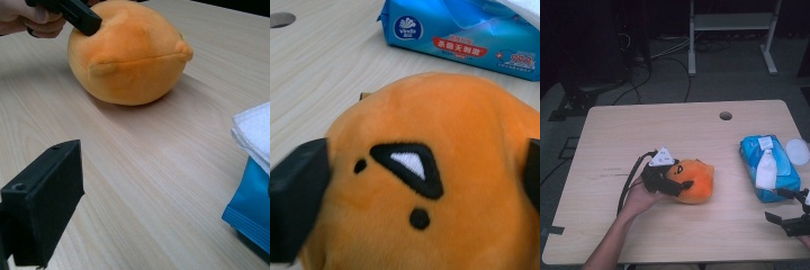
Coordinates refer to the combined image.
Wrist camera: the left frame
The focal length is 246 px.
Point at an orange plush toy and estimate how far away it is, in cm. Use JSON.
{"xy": [130, 58], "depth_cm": 23.7}
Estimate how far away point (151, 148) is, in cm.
23.8
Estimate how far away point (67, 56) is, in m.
0.426
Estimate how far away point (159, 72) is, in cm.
25.6
